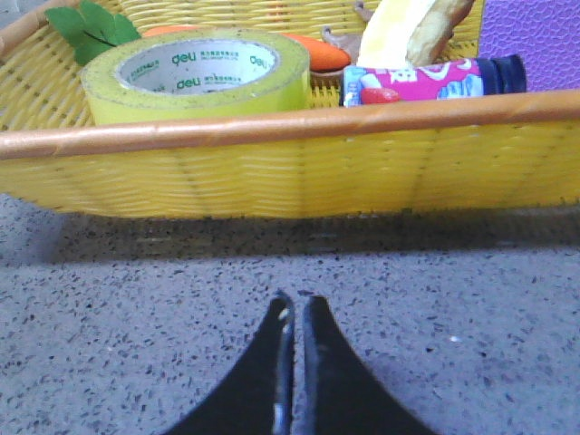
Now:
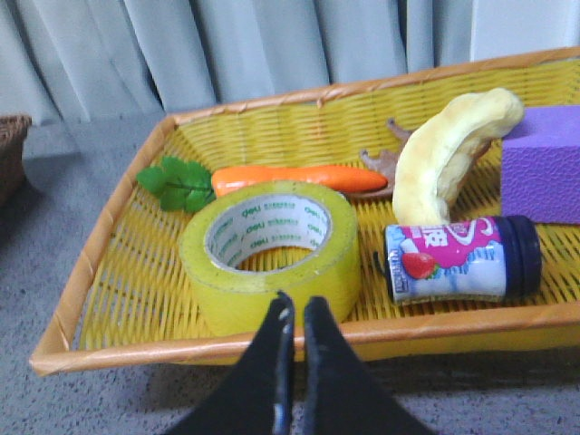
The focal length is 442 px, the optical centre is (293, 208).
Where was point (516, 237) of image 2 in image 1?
[499, 75]
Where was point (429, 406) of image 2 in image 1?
[378, 264]
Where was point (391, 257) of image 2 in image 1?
[347, 94]
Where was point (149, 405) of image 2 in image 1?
[25, 260]
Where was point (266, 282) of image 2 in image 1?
[187, 101]
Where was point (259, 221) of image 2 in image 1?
[194, 77]
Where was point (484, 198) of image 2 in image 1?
hidden
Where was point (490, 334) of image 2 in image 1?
[467, 135]
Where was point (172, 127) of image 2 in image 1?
out of view
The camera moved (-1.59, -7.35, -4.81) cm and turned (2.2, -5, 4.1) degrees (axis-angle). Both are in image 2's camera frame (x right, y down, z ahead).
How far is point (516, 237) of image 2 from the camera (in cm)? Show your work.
Same point in image 1: (499, 75)
Lens distortion: small
With the camera's turn undone = (499, 75) rotated by (-2.2, 5, -4.1) degrees = (535, 72)
Parallax in y = 72 - 237 = -165 px
Pixels from centre = 72 - 208 = -136 px
Depth = (focal length * move down - pixels from centre * move ahead) / parallax = (442 * (-7.35) - (-136) * (-4.81)) / (-165) = (-3248.7 - 654.16) / (-165) = -3902.86 / (-165) = 23.7 cm
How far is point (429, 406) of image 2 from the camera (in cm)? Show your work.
Same point in image 1: (378, 264)
Lens distortion: small
With the camera's turn undone = (378, 264) rotated by (-2.2, 5, -4.1) degrees = (424, 275)
Parallax in y = 275 - 406 = -131 px
Pixels from centre = 275 - 208 = 67 px
Depth = (focal length * move down - pixels from centre * move ahead) / parallax = (442 * (-7.35) - 67 * (-4.81)) / (-131) = (-3248.7 - (-322.27)) / (-131) = -2926.43 / (-131) = 22.3 cm
